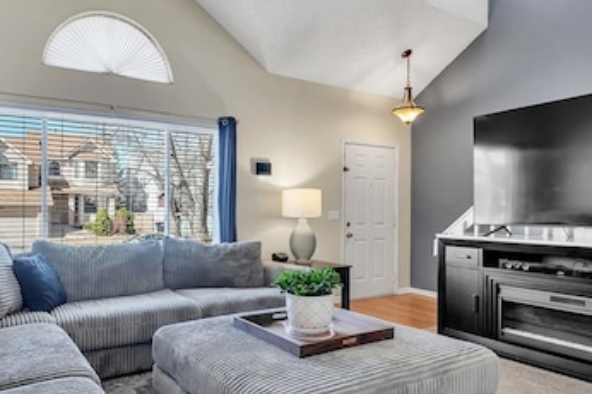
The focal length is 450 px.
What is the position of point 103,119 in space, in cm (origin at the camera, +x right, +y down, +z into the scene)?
(-173, -69, 390)

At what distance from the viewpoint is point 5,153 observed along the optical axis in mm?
3455

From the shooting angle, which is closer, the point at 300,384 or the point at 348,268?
the point at 300,384

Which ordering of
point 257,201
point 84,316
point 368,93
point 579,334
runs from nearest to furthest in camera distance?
point 84,316
point 579,334
point 257,201
point 368,93

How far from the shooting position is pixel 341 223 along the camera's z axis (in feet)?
17.9

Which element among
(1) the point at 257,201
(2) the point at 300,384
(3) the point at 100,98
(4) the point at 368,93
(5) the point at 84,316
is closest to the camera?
(2) the point at 300,384

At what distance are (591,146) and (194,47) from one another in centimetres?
342

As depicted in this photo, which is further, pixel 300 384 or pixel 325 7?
pixel 325 7

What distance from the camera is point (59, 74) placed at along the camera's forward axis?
3618 mm

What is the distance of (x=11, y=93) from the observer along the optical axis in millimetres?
3403

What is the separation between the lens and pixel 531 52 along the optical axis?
4.95 metres

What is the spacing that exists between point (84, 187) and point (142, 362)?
1748 mm

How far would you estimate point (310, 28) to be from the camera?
4.54 m

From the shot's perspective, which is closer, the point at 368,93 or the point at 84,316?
the point at 84,316

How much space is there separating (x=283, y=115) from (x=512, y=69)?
2.50 metres

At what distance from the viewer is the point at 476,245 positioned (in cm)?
371

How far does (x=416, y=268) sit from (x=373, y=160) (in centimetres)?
152

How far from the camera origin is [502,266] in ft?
11.7

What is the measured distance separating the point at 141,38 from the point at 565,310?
160 inches

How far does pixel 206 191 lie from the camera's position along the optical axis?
453 cm

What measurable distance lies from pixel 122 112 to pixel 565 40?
4320 mm

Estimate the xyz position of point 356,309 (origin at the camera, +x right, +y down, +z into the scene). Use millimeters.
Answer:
(647, 1248, 5004)

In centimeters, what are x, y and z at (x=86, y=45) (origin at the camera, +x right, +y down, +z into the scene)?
(-183, -131, 381)
